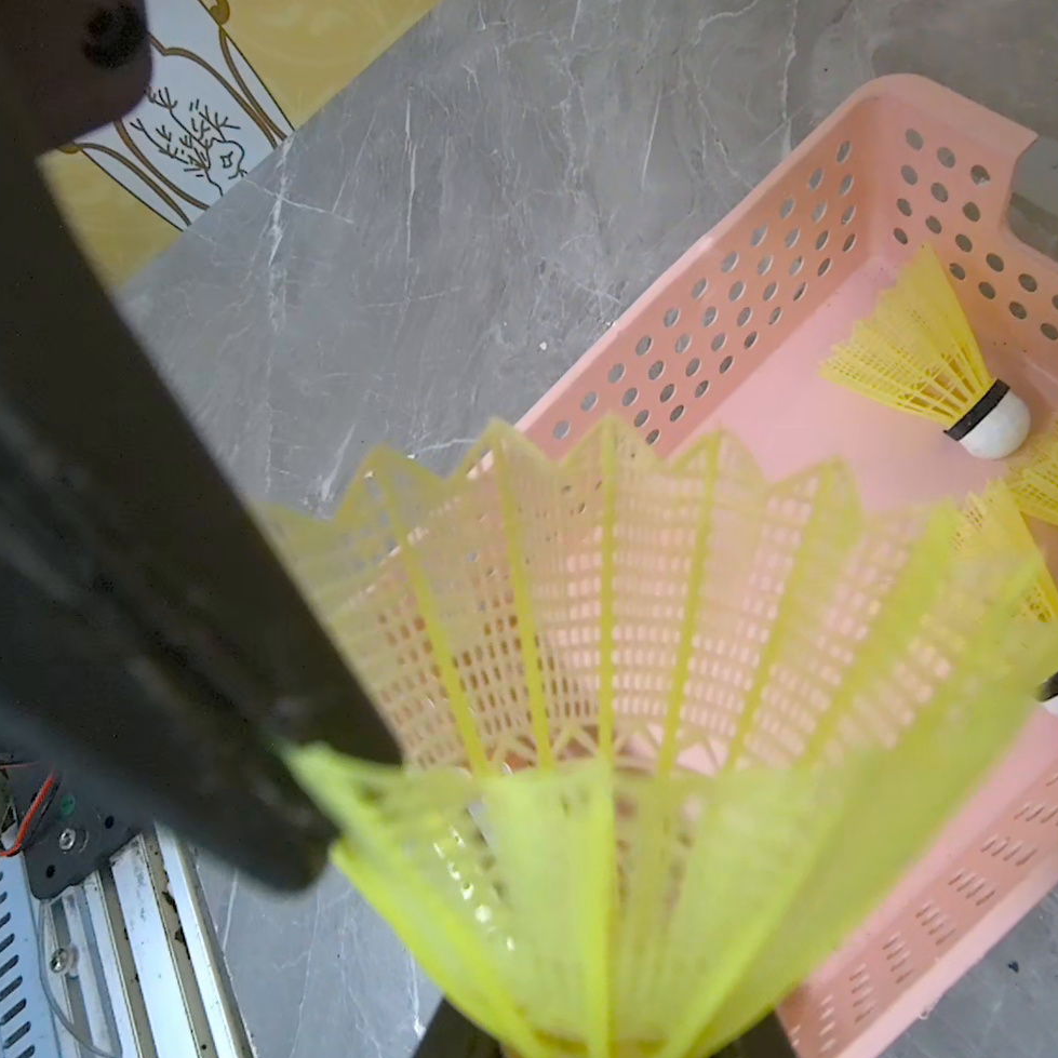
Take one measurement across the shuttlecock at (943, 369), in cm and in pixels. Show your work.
True size: about 7.6 cm
Edges: (874, 309), (1023, 440)
Apparent size = sqrt((1023 - 874)^2 + (440 - 309)^2) = 198 px
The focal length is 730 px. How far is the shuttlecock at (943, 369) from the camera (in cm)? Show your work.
Depth = focal length * true size / apparent size = 730 * 7.6 / 198 = 28.0 cm
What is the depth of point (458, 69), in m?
0.478
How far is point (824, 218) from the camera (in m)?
0.303
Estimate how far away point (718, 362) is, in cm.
32.2
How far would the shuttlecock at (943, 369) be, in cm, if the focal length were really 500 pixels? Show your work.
Depth = focal length * true size / apparent size = 500 * 7.6 / 198 = 19.2 cm
